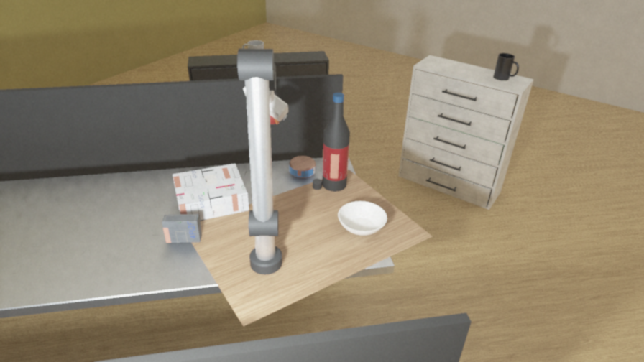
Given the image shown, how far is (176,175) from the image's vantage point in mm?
1380

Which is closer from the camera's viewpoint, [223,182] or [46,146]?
[223,182]

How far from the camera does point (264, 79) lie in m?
0.922

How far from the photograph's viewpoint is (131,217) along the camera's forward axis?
1.315 meters

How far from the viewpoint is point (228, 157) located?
173.9 cm

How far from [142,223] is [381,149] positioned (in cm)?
183.3

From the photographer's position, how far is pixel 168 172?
1503mm

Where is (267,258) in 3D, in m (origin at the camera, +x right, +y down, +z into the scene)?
(-0.132, 0.187, 1.137)

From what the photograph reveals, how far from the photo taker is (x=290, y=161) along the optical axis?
1.511m

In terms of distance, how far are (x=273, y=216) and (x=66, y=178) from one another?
78.6cm

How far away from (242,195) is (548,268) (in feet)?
4.826

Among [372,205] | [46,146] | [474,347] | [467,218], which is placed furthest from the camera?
[467,218]

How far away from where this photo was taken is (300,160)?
151.6 centimetres

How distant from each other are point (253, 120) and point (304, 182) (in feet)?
1.771

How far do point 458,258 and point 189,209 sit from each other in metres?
1.310

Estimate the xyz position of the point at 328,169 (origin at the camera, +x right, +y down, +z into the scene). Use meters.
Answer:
(0.020, -0.033, 1.401)

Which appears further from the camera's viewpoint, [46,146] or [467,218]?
[467,218]

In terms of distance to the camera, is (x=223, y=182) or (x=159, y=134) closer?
(x=223, y=182)

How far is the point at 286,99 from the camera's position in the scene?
5.406 feet

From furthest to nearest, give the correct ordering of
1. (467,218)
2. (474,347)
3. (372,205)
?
(467,218) → (474,347) → (372,205)

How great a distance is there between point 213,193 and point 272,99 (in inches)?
12.75

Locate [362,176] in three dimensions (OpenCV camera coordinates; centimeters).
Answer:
(22.6, -2.6, 263.9)

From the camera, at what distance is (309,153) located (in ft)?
5.871
